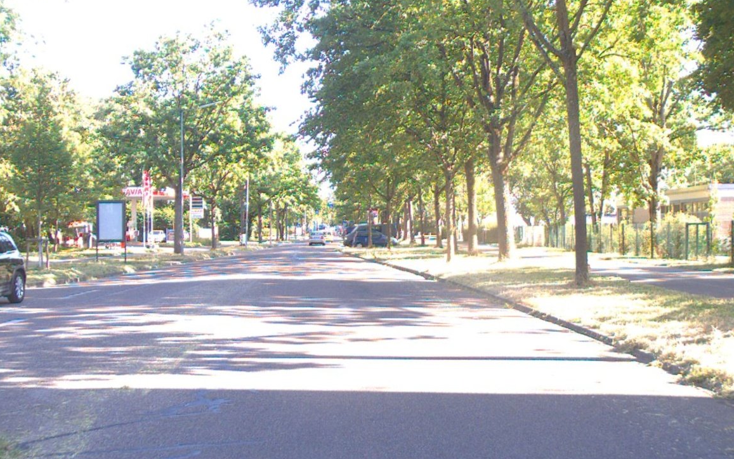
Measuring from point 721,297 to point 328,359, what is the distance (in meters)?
10.3

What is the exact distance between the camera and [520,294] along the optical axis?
22.1 metres

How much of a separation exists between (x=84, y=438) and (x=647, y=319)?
10076 millimetres

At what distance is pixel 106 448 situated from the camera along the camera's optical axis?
716cm

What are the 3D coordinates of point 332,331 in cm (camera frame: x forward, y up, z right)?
(1550, -147, -52)

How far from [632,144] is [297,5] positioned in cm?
1986

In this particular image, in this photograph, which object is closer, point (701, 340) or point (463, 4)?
point (701, 340)

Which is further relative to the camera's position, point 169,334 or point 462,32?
point 462,32

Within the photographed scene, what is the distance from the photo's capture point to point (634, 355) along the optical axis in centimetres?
1260

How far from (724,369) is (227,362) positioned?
216 inches

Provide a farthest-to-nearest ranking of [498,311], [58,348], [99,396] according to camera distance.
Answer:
[498,311], [58,348], [99,396]

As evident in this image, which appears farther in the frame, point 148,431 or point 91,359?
point 91,359

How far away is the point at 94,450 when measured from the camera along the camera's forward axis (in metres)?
7.05

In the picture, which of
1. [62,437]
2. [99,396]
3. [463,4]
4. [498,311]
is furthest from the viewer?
[463,4]

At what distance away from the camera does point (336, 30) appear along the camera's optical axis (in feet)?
132

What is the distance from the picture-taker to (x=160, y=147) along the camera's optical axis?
62115mm

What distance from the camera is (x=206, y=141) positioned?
63.1 m

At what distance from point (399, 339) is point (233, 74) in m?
50.2

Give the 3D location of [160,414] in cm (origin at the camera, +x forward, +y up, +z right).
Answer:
(848, -146, -170)

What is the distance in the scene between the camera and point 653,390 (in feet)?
32.3

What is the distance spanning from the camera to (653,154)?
49.9m

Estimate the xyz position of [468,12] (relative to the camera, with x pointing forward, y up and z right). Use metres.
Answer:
(35.37, 7.15, 3.51)

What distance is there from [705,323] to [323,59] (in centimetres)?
2536
